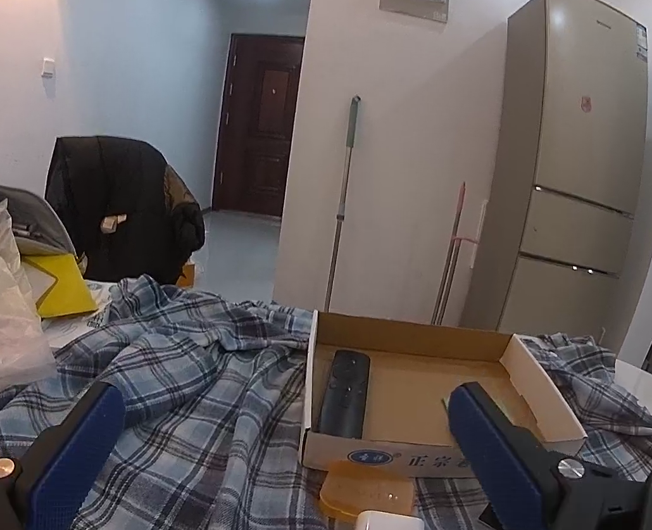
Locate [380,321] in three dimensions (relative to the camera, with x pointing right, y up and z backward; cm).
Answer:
(5.9, -6.1, -41.2)

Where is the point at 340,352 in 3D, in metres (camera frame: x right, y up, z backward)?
(0.015, -0.088, -0.389)

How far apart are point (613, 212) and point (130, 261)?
188.7 centimetres

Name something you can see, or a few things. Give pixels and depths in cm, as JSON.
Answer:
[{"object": "plaid cloth", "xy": [187, 415], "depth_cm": 28.5}, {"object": "cardboard box", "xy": [539, 396], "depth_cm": 34.1}, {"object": "orange block", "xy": [368, 491], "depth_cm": 22.1}, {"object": "black remote", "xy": [344, 392], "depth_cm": 32.4}]

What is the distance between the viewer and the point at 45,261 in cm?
41.3

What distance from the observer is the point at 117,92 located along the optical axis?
6.953 ft

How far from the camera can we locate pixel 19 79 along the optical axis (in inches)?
48.51

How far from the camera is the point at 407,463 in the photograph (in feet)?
0.801

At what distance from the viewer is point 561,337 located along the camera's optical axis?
0.522m

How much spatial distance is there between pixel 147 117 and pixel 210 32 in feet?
4.944

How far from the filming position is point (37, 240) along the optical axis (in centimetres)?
43.6

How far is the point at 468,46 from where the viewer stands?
153.6 centimetres

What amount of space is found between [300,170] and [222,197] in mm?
2954

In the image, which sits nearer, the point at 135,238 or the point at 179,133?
the point at 135,238

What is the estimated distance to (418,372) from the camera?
0.394m

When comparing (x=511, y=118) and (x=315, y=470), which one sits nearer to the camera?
(x=315, y=470)

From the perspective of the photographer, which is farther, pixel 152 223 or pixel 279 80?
pixel 279 80

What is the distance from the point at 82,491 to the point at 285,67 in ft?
14.948
